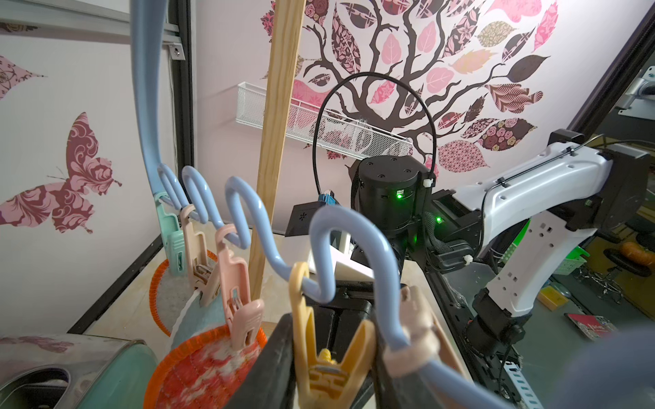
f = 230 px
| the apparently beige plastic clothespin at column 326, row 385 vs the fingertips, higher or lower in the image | lower |
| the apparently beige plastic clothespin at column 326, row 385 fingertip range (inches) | 0.8 |
